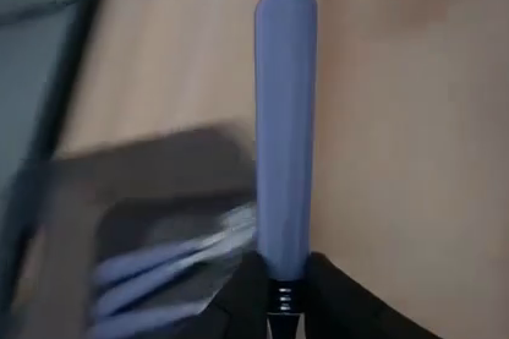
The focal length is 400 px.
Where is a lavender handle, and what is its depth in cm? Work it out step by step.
Position in the image: (285, 14)
Endpoints: (256, 132), (312, 132)
Size in pixels = 312 - 256 = 56 px
Actual size ≈ 1.5 cm
Distance = focal length * actual size / size in pixels = 400 * 1.5 / 56 = 10.7 cm
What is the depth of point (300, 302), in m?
0.098
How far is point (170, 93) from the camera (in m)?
0.344
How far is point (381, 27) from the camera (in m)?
0.271
